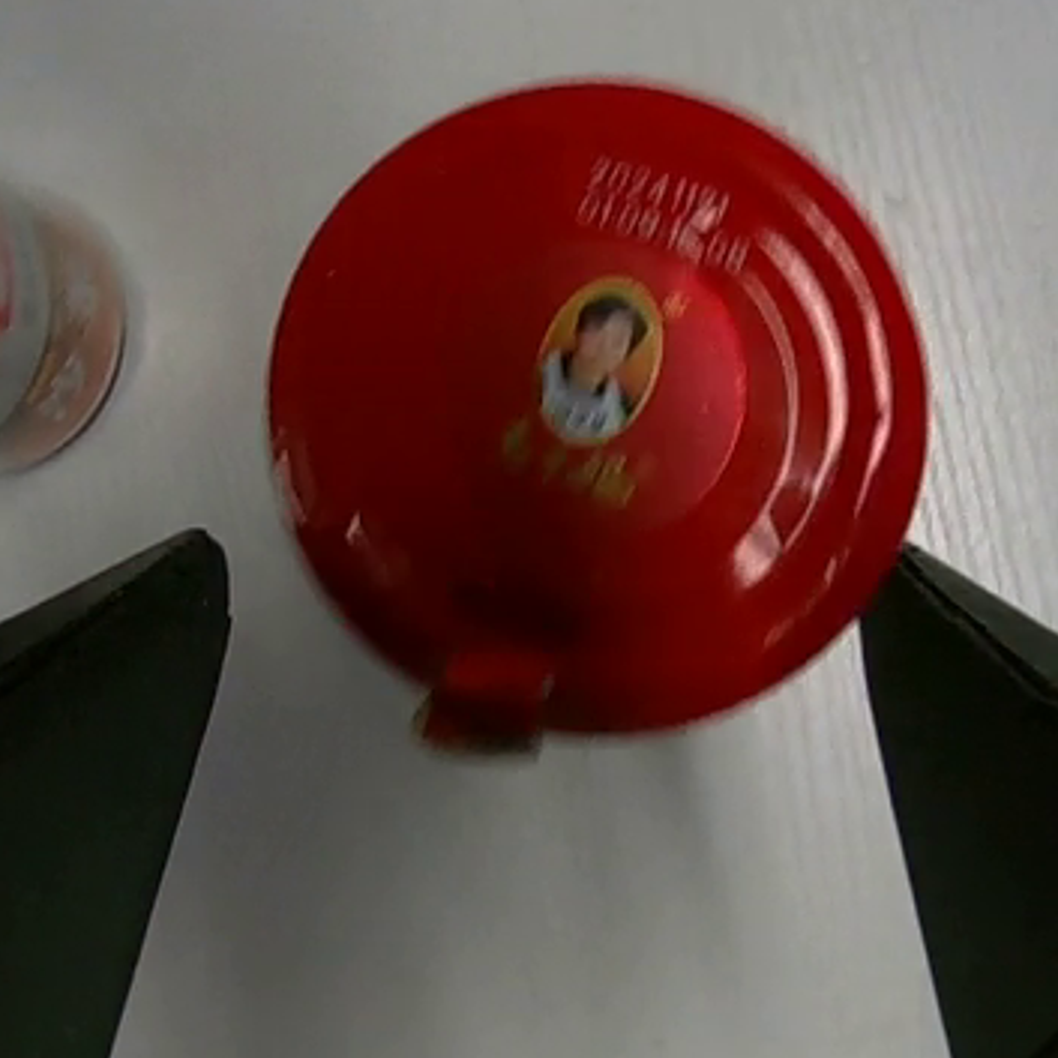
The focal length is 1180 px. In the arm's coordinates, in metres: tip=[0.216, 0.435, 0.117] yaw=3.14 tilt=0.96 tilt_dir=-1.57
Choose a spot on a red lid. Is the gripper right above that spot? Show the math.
Red lid: at (597, 400)
Where the gripper would land: (541, 562)
Offset right in the picture ~ 0.008 m
Offset up in the picture ~ 0.017 m
Picture right, in the arm's axes = (cos(yaw), sin(yaw)) = (cos(3.14), sin(3.14)) = (-1.000, 0.002)
Picture up, in the arm's axes = (-sin(yaw), cos(yaw)) = (-0.002, -1.000)
Move = offset right * picture right + offset up * picture up = 0.008 * (-1.000, 0.002) + 0.017 * (-0.002, -1.000) = (-0.008, -0.017) m
Goal = tip + move = (0.216, 0.435) + (-0.008, -0.017) = (0.208, 0.418) m
Distance to move = sqrt((-0.008)**2 + (-0.017)**2) = 0.019 m
Lined up (within 0.02 m)? 0.019 < 0.02, so yes
